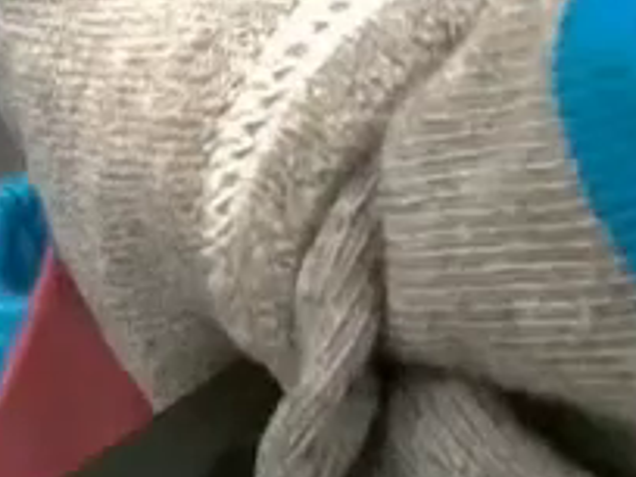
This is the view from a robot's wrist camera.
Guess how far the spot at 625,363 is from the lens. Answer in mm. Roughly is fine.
64

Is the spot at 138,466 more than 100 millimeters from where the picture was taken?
nope

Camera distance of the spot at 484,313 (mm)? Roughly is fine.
69

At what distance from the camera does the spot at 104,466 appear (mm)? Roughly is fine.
76

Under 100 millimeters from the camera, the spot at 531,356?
yep

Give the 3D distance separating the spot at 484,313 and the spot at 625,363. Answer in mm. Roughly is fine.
10

